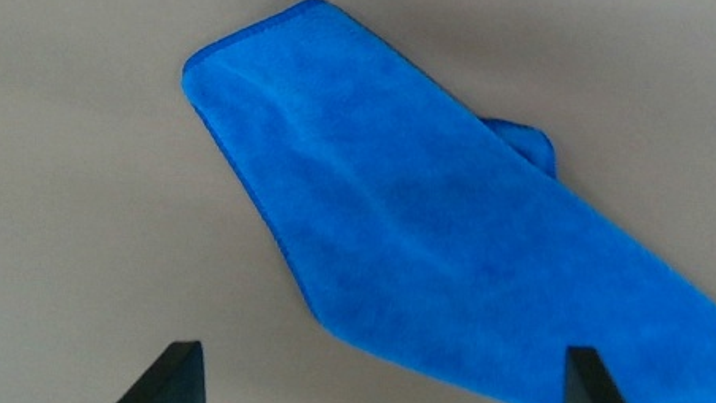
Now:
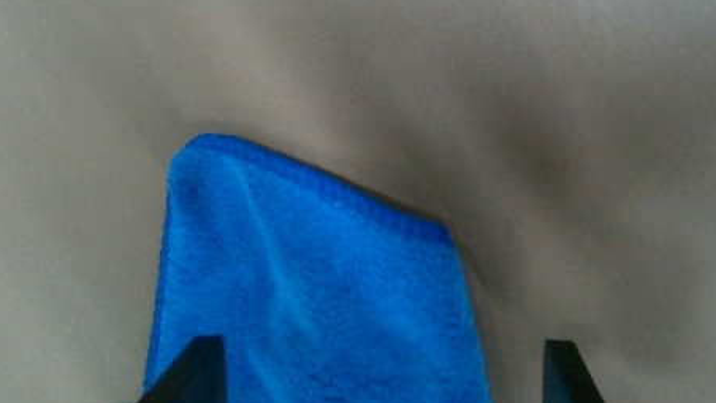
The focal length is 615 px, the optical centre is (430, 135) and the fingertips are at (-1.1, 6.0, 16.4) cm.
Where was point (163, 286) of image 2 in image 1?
[229, 155]
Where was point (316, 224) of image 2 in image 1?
[264, 48]
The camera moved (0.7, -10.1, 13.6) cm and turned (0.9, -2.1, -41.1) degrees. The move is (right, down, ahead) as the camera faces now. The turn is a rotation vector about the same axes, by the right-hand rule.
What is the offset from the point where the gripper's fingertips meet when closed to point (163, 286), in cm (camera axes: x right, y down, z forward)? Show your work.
Match in image 1: (229, 155)
Lens distortion: small
Corrected for the turn = (229, 155) rotated by (-0.9, 2.1, 41.1) degrees = (285, 36)
Parallax in y = 36 − 286 = -250 px
Pixels from centre = 36 − 135 = -99 px
Depth = (focal length × move down − pixels from centre × move ahead) / parallax = (615 × (-10.1) − (-99) × 13.6) / (-250) = (-6211.5 − (-1346.4)) / (-250) = -4865.1 / (-250) = 19.5 cm
Right of the camera = (x − centre x) × depth / focal length = (163 − 430) × 19.5 / 615 = -8.5 cm
Down from the camera = (y − centre y) × depth / focal length = (286 − 135) × 19.5 / 615 = 4.8 cm
Offset = (right, down, depth) − fingertips = (-8.5, 4.8, 19.5) − (-1.1, 6.0, 16.4) = (-7.4, -1.2, 3.1) cm
Is that point where the fingertips would close? no
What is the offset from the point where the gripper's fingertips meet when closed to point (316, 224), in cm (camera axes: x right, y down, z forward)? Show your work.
Match in image 1: (264, 48)
Lens distortion: small
Corrected for the turn = (264, 48) rotated by (-0.9, 2.1, 41.1) degrees = (380, -21)
Parallax in y = -21 − 224 = -245 px
Pixels from centre = -21 − 135 = -156 px
Depth = (focal length × move down − pixels from centre × move ahead) / parallax = (615 × (-10.1) − (-156) × 13.6) / (-245) = (-6211.5 − (-2121.6)) / (-245) = -4089.9 / (-245) = 16.7 cm
Right of the camera = (x − centre x) × depth / focal length = (316 − 430) × 16.7 / 615 = -3.1 cm
Down from the camera = (y − centre y) × depth / focal length = (224 − 135) × 16.7 / 615 = 2.4 cm
Offset = (right, down, depth) − fingertips = (-3.1, 2.4, 16.7) − (-1.1, 6.0, 16.4) = (-2.0, -3.6, 0.3) cm
Is that point where the fingertips would close? no
